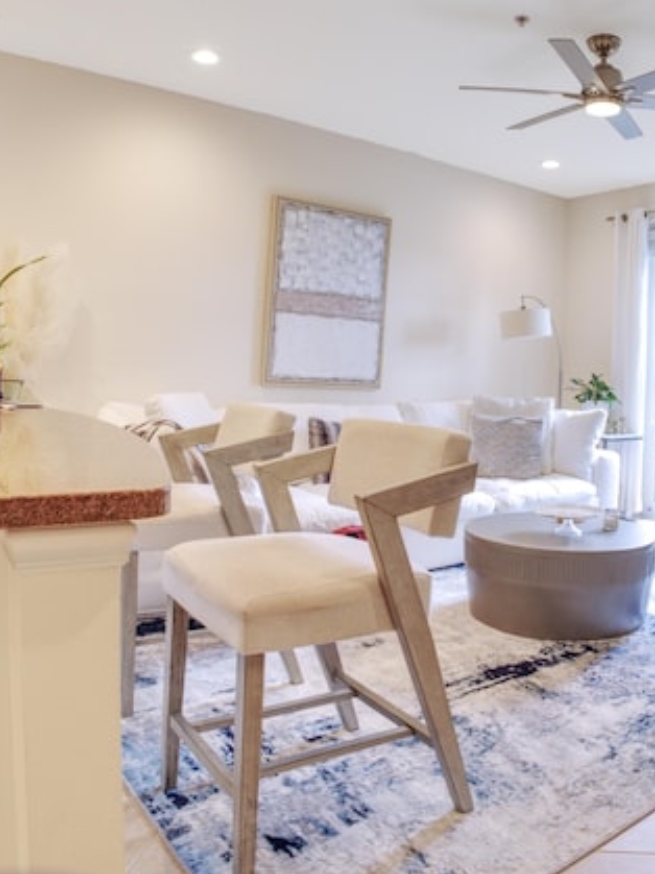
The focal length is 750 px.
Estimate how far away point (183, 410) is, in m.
3.874
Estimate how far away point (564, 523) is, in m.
3.395
